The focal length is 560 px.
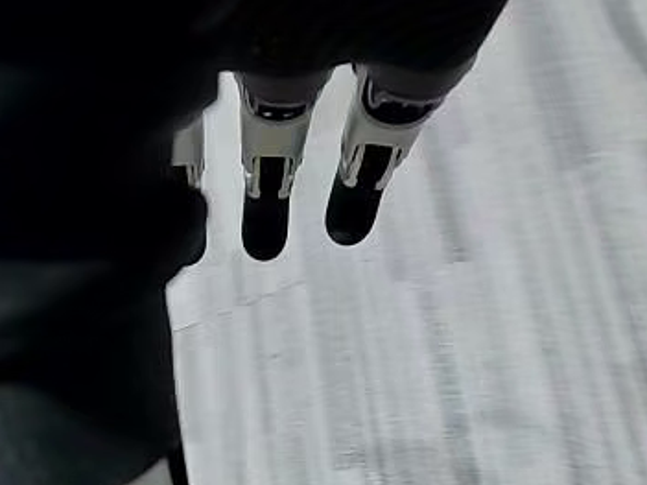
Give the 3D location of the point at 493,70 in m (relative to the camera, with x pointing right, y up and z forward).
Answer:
(0.185, 0.187, 0.707)

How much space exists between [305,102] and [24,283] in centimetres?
9.4

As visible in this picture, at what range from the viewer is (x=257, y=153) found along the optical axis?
0.16 metres

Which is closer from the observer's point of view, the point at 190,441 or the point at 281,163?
the point at 281,163

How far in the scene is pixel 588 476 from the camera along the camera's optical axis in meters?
0.52

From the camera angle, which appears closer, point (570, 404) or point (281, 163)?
point (281, 163)

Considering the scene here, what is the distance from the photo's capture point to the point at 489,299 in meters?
0.62

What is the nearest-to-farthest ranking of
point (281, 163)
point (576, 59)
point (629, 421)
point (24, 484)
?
point (24, 484), point (281, 163), point (629, 421), point (576, 59)

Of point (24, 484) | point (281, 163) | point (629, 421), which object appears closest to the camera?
point (24, 484)

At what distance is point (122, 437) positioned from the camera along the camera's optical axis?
6.5 centimetres

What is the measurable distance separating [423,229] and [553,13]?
0.879ft

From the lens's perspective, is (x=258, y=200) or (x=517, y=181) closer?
(x=258, y=200)

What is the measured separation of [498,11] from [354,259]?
640mm

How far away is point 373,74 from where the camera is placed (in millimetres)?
120

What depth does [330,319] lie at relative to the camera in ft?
2.35

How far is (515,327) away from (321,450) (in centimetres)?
26.2

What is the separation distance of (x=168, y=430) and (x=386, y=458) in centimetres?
59.2

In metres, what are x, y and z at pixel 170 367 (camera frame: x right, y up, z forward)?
(-0.021, -0.017, 0.073)

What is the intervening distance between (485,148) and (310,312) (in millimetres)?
277

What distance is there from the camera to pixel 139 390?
65mm

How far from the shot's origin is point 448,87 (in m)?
0.12

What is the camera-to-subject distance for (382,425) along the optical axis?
2.069 feet

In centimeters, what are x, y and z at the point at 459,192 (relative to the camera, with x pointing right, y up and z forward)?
(15.0, 5.2, 67.9)
